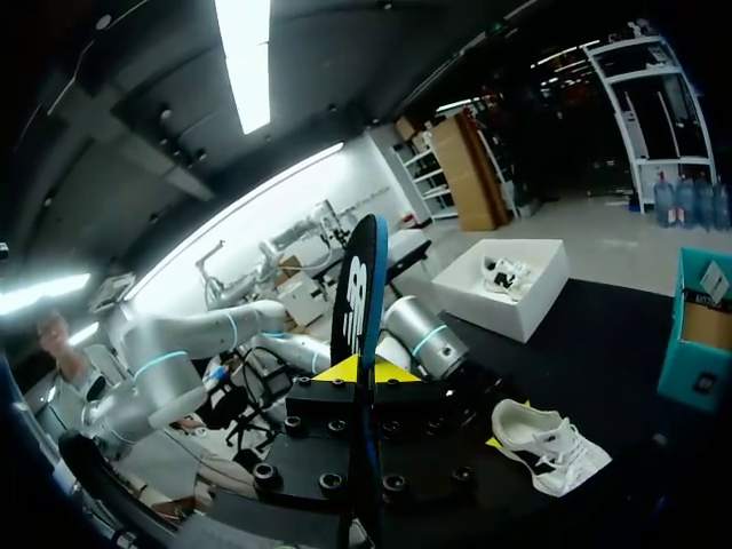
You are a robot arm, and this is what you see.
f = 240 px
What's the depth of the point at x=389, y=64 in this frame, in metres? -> Roughly 3.015 m from the viewpoint.
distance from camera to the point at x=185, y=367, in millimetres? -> Its depth is about 297 mm.
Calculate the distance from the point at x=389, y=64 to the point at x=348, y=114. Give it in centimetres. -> About 167.1 cm apart.
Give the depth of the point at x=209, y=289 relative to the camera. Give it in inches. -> About 62.6 in from the camera.
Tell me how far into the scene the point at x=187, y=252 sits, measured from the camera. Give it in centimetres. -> I'd say 388.3 cm.
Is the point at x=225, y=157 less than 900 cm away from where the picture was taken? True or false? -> true
